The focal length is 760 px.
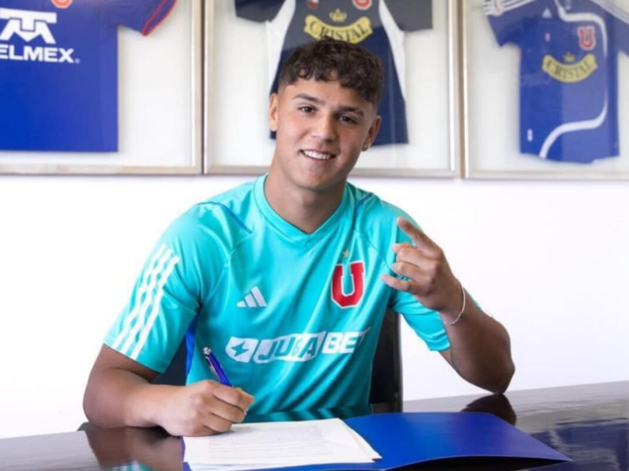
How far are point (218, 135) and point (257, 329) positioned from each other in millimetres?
1001

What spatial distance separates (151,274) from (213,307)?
12 cm

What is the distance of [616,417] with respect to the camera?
42.3 inches

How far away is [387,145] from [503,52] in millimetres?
531

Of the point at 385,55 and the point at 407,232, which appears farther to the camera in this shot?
the point at 385,55

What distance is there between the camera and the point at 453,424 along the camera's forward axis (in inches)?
39.6

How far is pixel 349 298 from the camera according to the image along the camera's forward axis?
135 centimetres

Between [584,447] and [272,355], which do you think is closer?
[584,447]

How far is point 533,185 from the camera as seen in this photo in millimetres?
2562

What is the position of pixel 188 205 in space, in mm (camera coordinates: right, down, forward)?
(-355, -86, 2147)

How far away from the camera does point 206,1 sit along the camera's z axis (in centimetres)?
212

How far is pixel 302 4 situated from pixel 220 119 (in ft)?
1.39

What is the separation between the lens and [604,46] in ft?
8.60

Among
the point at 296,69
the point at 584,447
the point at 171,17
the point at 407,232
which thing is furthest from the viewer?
the point at 171,17

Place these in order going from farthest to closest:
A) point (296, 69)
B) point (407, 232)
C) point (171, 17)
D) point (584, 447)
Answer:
point (171, 17) > point (296, 69) > point (407, 232) > point (584, 447)

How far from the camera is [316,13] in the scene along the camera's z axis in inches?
88.5

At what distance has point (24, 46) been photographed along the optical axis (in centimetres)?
196

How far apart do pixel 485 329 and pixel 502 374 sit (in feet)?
0.33

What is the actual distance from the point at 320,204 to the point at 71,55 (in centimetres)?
99

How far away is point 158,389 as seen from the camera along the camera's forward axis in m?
1.03

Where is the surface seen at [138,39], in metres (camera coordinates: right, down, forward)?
(-0.48, -0.54, 2.08)

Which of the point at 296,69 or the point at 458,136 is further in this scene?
the point at 458,136

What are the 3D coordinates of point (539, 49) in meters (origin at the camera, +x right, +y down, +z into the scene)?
(0.75, -0.62, 2.54)
